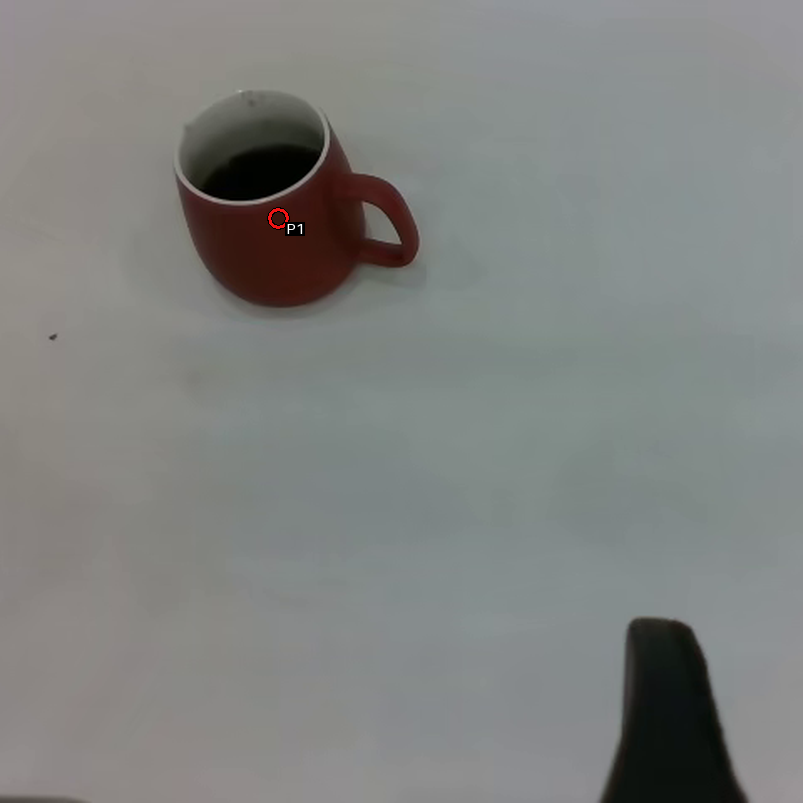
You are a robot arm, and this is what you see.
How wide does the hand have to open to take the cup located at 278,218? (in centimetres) About 9.2 centimetres, judging by the image.
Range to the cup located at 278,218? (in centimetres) About 51.3 centimetres.
